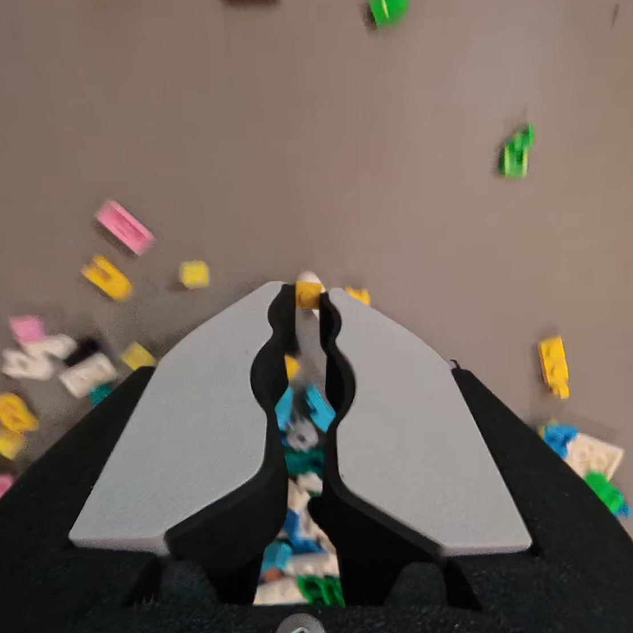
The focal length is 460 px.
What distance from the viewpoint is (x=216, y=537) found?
0.065 metres

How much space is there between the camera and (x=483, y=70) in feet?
0.506

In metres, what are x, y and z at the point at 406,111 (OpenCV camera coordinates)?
(0.030, -0.067, 0.155)

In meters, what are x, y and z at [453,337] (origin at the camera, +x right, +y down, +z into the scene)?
(0.051, 0.008, 0.173)

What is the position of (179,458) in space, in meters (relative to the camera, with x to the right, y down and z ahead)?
(-0.022, 0.023, 0.073)

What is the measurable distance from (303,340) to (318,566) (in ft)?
0.277

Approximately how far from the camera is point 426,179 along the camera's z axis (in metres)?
0.160

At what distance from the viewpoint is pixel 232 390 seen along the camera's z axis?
8.7 cm

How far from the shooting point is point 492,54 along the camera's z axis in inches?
6.04

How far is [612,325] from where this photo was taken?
0.585 feet

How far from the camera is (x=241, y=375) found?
0.091m

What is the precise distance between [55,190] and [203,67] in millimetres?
62

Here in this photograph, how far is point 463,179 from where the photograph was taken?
161mm

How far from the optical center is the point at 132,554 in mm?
60
